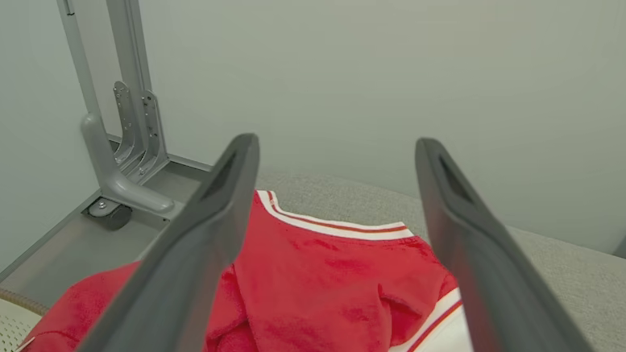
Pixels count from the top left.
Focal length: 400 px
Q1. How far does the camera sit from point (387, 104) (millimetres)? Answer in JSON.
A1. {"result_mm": 560}

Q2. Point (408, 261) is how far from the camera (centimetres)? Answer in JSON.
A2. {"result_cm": 28.6}

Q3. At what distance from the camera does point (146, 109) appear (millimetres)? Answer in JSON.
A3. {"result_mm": 710}

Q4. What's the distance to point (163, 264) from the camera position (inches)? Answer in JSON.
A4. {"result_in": 2.9}

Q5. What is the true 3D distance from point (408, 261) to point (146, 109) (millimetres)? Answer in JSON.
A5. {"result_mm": 592}

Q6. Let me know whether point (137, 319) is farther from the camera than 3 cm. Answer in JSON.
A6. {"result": true}

